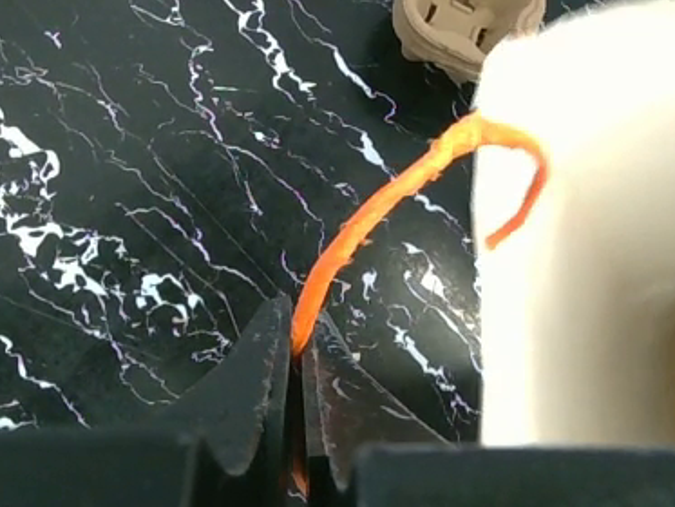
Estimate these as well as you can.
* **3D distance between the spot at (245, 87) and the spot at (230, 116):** 27 mm
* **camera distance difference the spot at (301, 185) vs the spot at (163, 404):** 426 mm
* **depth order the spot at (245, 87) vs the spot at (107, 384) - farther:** the spot at (245, 87)
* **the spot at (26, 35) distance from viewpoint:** 490 mm
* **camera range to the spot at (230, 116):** 515 mm
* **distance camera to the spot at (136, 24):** 515 mm
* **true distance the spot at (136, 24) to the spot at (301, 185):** 173 mm
